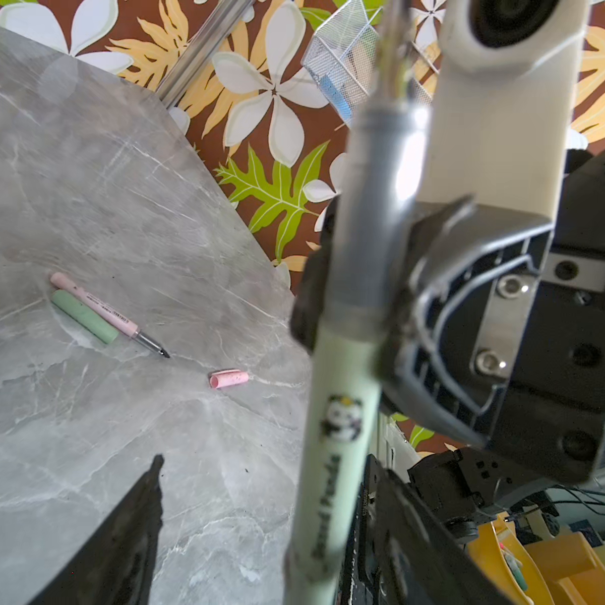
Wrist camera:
The pink pen @ (100, 311) is located 25.7 centimeters from the end effector's fingertips.
